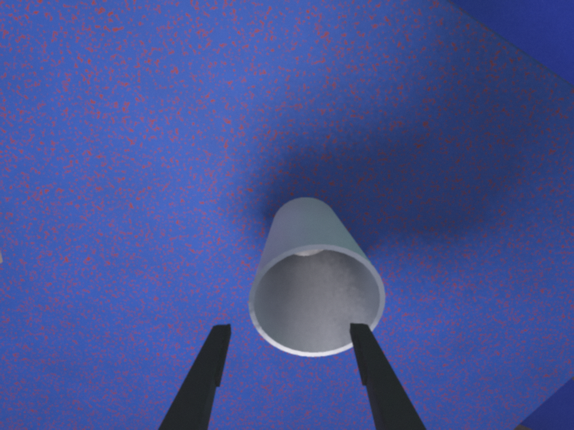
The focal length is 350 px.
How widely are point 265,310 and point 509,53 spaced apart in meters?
0.24

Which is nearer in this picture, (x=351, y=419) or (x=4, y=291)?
(x=4, y=291)

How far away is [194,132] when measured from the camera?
10.32 inches

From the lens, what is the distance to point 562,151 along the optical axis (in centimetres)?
27.4

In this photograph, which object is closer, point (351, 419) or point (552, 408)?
point (351, 419)

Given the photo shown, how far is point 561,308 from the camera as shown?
334 mm

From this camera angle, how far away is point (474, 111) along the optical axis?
0.854ft

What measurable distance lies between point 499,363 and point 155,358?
0.34 m

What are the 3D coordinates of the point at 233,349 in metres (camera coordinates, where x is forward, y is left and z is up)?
(0.345, 0.052, -0.131)

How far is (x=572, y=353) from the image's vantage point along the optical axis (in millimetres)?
357

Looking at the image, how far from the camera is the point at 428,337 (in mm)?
345

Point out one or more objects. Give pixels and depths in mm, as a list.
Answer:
- cup (312, 283): 271 mm

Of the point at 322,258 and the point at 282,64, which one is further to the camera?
the point at 322,258

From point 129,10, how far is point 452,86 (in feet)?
0.74

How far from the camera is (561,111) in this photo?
10.30 inches

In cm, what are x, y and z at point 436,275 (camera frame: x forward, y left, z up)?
(31.6, -13.3, -5.4)

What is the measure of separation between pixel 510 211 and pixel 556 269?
0.08m

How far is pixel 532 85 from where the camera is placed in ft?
0.83
